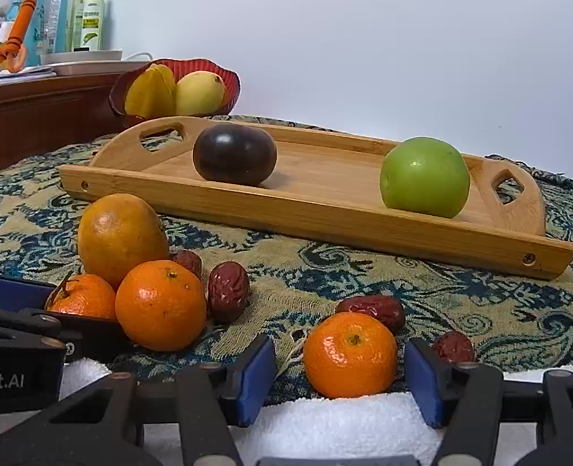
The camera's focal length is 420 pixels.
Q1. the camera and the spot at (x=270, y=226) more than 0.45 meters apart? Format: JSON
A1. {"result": false}

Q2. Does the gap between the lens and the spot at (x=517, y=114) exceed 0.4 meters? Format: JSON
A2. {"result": true}

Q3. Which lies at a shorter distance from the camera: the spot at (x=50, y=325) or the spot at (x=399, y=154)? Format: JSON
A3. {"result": "spot at (x=50, y=325)"}

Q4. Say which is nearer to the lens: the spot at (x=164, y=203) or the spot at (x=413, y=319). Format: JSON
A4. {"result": "spot at (x=413, y=319)"}

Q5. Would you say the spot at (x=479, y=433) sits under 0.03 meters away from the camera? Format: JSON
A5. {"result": false}

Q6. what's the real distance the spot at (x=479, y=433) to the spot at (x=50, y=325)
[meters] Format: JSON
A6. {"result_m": 0.128}

